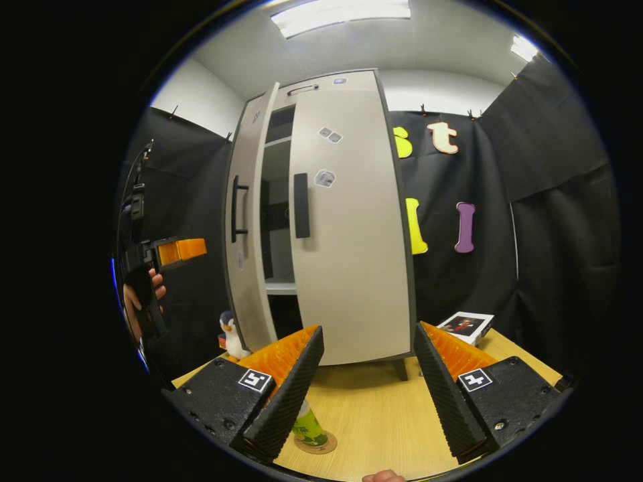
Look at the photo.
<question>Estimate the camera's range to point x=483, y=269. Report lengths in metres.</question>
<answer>That's 0.648 metres.</answer>
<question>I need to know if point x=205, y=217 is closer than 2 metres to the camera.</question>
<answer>yes</answer>
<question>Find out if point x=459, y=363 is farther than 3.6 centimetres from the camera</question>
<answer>yes</answer>
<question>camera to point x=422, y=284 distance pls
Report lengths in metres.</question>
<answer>0.713 metres from the camera.</answer>
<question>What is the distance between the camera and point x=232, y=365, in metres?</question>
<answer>I'd say 0.075 metres.</answer>
